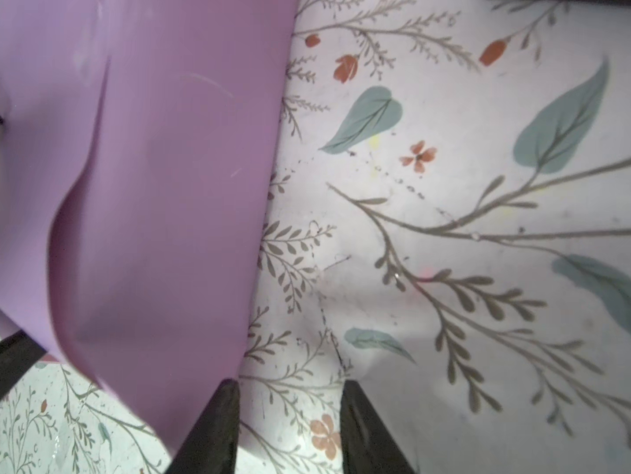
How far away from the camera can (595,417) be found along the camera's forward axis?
0.09 meters

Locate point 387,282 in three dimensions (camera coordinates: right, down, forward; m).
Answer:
(0.026, 0.015, 0.111)

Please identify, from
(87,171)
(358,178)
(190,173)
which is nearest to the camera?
(87,171)

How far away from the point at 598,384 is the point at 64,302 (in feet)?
0.47

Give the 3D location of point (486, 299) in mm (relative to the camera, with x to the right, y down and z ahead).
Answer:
(52, 18, 97)

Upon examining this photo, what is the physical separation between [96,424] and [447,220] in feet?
0.78

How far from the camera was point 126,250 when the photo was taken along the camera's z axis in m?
0.08

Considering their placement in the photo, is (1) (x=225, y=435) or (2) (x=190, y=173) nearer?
(1) (x=225, y=435)

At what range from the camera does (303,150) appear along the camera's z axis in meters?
0.13

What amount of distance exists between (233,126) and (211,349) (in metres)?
0.08

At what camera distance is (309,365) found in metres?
0.12

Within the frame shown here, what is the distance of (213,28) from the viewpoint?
0.329ft

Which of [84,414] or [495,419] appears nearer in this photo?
[495,419]

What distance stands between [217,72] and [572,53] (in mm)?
112

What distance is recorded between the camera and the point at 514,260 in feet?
0.31

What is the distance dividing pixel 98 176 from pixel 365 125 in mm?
95

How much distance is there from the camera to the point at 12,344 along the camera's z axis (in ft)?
0.32

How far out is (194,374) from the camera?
10.6 centimetres

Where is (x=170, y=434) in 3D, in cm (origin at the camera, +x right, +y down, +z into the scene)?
(-4.9, 6.2, 9.6)

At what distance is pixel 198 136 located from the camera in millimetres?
99

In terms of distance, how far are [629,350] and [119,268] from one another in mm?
137

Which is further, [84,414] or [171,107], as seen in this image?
[84,414]

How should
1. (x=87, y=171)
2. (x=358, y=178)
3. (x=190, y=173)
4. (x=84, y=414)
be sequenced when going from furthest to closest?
1. (x=84, y=414)
2. (x=358, y=178)
3. (x=190, y=173)
4. (x=87, y=171)
